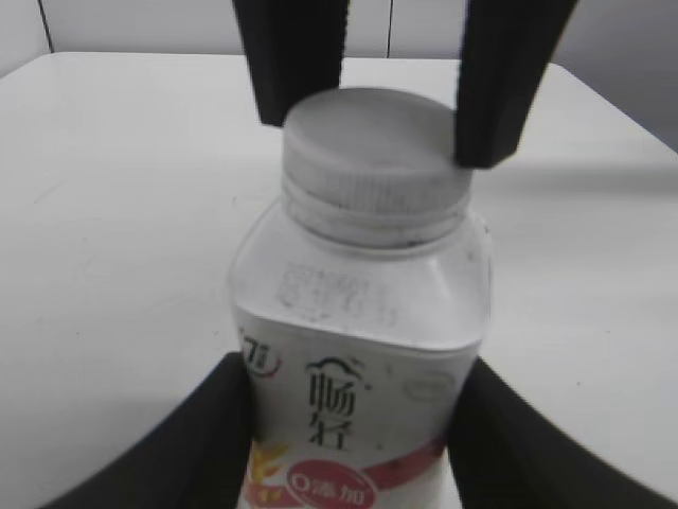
Question: Range to the point at (132, 305) (centimeters)?
Answer: About 24.0 centimetres.

Question: Distance of the point at (558, 141) from the lens (centimeters)?
Answer: About 40.5 centimetres.

Question: the depth at the point at (174, 22) (centimeters)?
Answer: About 53.9 centimetres.

Question: I want the depth gap: how far behind the point at (96, 358) is the point at (516, 266) (centimeters)?
Answer: About 5.6 centimetres.

Question: I'd like the distance from the camera to the point at (625, 98). (in centimeters)
Answer: About 59.1 centimetres.

Question: the depth at the point at (144, 444) (centimeters)?
Answer: About 8.2 centimetres.

